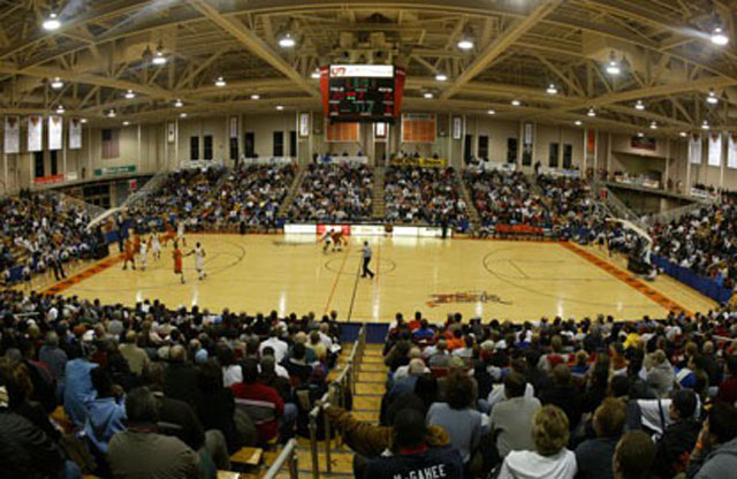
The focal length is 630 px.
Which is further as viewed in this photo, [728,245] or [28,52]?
[728,245]

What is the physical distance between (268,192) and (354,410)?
35.2 m

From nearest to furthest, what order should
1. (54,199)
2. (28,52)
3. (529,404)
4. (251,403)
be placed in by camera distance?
1. (529,404)
2. (251,403)
3. (28,52)
4. (54,199)

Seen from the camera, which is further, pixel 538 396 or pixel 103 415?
pixel 538 396

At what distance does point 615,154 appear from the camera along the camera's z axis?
53.9 metres

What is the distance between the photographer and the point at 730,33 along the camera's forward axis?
611 inches

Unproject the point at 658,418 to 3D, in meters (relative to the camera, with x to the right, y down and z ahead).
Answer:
(2.77, 1.71, 6.02)

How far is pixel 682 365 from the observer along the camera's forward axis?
9.62 meters

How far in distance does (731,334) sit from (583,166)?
136 ft

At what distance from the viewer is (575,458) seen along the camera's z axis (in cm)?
388

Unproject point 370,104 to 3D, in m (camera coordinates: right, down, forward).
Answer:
(0.06, -4.81, 22.39)

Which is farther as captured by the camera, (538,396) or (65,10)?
(65,10)

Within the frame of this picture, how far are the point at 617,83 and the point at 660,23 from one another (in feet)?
58.0

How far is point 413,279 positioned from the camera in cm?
2527

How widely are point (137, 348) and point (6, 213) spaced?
27.5 metres

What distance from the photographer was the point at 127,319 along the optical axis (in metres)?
12.9

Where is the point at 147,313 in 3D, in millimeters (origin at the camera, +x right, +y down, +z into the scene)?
(-5168, 1741, 14750)

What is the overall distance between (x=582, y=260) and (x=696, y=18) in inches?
629

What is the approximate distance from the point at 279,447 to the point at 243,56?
94.3ft

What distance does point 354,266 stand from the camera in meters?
27.7

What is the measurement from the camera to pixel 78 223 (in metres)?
33.6

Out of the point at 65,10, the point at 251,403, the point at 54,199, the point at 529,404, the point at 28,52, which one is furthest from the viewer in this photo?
the point at 54,199

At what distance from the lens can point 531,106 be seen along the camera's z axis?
4316cm
